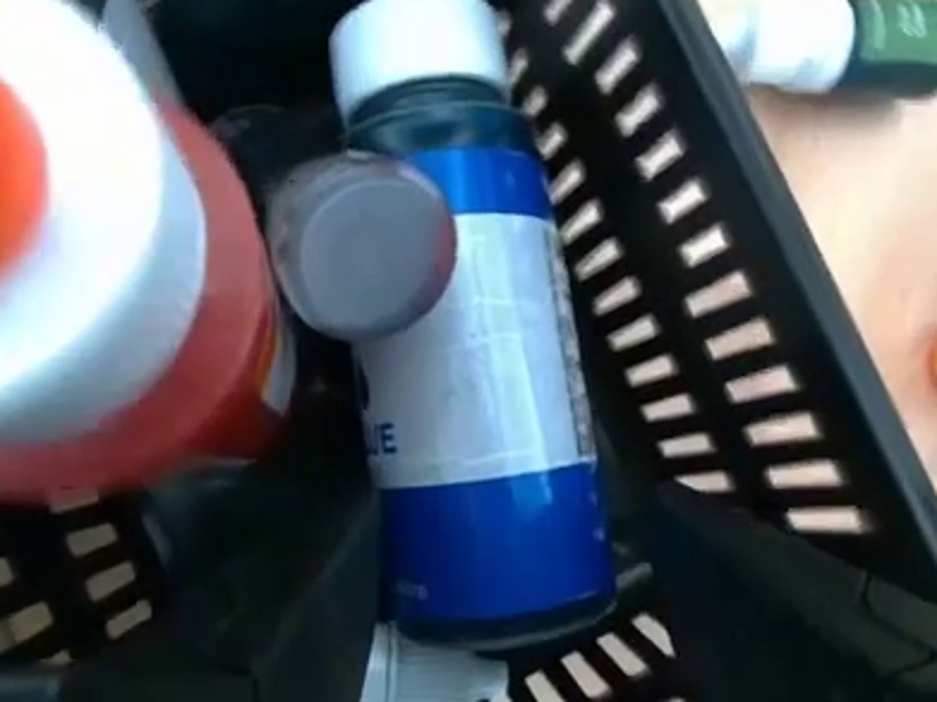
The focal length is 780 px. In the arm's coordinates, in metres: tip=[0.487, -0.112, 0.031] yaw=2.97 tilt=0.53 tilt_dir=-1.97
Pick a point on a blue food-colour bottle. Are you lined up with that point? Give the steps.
Blue food-colour bottle: at (482, 463)
Spot straight below the gripper: (521, 522)
Offset right in the image ≈ -0.006 m
Offset up in the image ≈ 0.008 m
Image right, in the arm's axes = (cos(yaw), sin(yaw)) = (cos(2.97), sin(2.97)) = (-0.985, 0.171)
Image up, in the arm's axes = (-sin(yaw), cos(yaw)) = (-0.171, -0.985)
Move = offset right · image right + offset up · image up = -0.006 · (-0.985, 0.171) + 0.008 · (-0.171, -0.985) = (0.005, -0.009) m
Goal = tip + move = (0.487, -0.112) + (0.005, -0.009) = (0.492, -0.121) m
Length of the move = √(0.005² + (-0.009)²) = 0.010 m
Lined up (within 0.02 m)? 0.010 < 0.02, so yes
